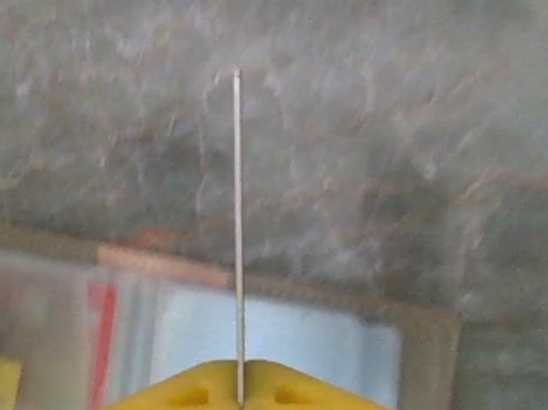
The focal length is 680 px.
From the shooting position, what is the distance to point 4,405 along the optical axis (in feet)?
0.537

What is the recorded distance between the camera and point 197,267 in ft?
0.620

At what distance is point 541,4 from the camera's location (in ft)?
0.524

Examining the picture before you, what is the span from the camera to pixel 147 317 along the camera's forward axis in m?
0.193

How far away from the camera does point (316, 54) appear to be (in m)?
0.179

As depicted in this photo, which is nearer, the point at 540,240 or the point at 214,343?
the point at 540,240

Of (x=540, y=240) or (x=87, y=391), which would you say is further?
(x=87, y=391)

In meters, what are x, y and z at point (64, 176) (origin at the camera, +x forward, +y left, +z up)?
(0.206, 0.065, 0.009)

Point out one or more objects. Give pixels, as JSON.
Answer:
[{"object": "edge-on card", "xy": [238, 181]}]

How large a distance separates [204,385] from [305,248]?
0.096m

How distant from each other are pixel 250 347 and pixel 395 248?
0.046m

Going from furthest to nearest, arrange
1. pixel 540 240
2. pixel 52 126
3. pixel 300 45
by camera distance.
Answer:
pixel 52 126
pixel 300 45
pixel 540 240

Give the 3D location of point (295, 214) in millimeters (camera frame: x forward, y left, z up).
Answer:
(180, -6, -2)

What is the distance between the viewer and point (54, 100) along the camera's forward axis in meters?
0.208

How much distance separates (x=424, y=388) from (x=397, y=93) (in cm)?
7.2

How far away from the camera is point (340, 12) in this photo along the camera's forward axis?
0.177 meters

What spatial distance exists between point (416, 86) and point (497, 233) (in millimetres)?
41

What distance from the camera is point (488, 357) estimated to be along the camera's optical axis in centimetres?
16.3
